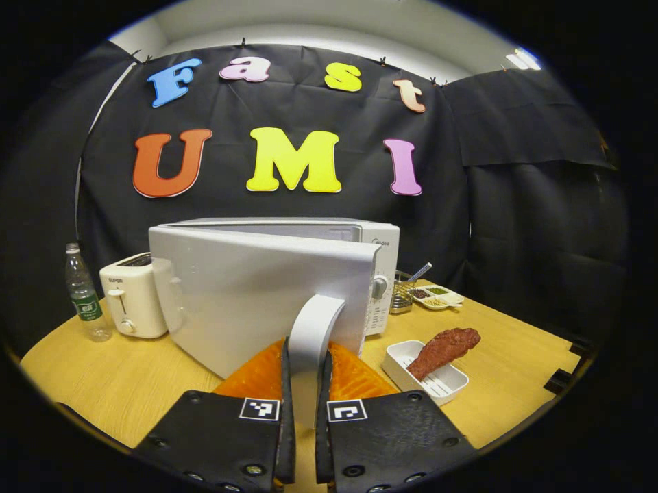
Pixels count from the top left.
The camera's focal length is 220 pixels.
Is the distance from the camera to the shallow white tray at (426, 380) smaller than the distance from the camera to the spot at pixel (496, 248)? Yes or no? Yes.
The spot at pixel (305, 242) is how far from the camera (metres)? 0.14 m.
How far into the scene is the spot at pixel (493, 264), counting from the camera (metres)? 0.82 m.
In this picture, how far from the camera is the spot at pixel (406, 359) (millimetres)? 301 mm.
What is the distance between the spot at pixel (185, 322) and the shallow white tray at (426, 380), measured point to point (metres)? 0.34 m.
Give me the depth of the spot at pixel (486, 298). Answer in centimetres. 84 cm.
